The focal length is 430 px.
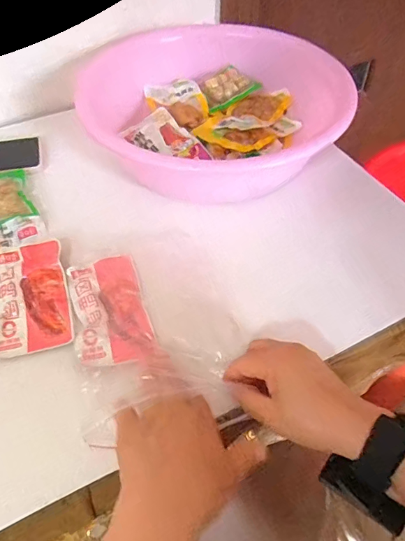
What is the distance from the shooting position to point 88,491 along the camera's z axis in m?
0.363

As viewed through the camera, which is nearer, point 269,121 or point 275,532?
point 269,121

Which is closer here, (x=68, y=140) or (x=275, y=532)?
(x=68, y=140)

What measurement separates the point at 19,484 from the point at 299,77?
0.600 metres

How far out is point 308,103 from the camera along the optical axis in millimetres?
610

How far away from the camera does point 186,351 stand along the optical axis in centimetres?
41.4

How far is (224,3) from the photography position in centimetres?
70.2

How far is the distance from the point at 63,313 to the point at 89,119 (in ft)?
0.754

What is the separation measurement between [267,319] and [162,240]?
15.4cm

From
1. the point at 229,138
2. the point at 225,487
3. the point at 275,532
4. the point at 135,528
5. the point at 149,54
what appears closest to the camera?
the point at 135,528

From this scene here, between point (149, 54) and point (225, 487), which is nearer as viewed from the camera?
point (225, 487)

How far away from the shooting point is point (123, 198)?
1.792 ft

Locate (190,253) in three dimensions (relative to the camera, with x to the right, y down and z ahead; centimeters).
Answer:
(-1.3, -2.0, 49.9)

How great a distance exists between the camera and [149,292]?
0.467 metres

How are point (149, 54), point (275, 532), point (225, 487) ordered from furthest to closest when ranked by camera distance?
1. point (275, 532)
2. point (149, 54)
3. point (225, 487)

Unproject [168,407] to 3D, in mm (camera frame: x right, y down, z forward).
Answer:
(-27, 109, 344)

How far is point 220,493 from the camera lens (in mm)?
307

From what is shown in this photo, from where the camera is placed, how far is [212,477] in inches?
12.22

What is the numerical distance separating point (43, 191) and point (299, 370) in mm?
406

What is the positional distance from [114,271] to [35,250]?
3.77 inches

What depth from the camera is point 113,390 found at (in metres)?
0.386

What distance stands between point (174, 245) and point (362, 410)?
0.894 feet

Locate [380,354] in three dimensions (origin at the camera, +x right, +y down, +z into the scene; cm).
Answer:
(17.8, 8.3, 43.1)
